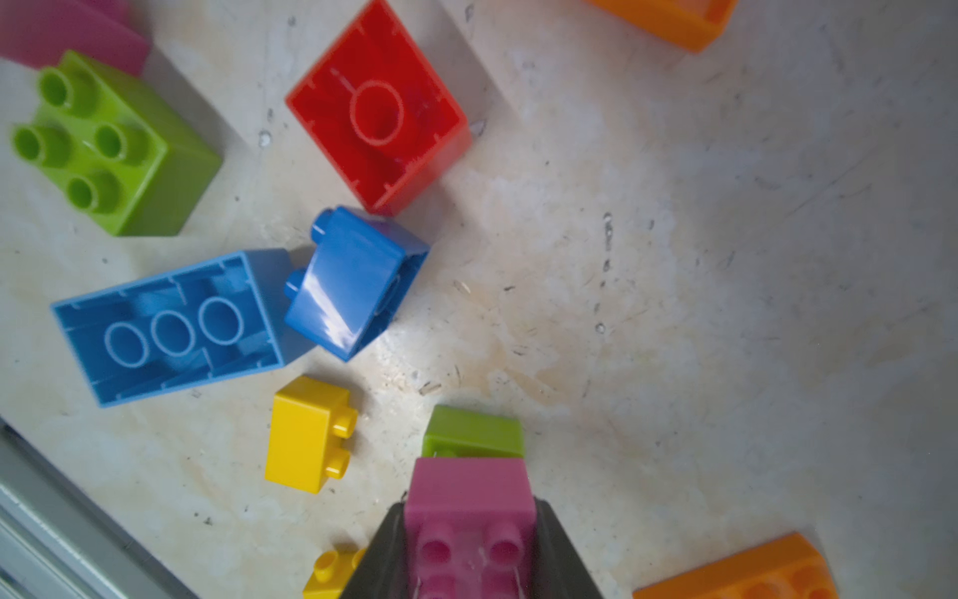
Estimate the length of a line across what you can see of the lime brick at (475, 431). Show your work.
Actual size ≈ 3.2 cm
Edge pixels: (426, 430), (523, 432)
Size in pixels = √((523 − 426)² + (432 − 430)²) = 97 px
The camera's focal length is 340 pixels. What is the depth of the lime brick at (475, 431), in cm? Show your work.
Distance from the camera = focal length × actual size ÷ size in pixels = 340 × 3.2 ÷ 97 = 11.2 cm
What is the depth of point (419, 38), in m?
0.10
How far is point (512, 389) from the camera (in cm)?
11.6
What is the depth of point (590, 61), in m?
0.09
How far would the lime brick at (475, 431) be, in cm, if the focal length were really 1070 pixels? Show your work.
Distance from the camera = focal length × actual size ÷ size in pixels = 1070 × 3.2 ÷ 97 = 35.3 cm
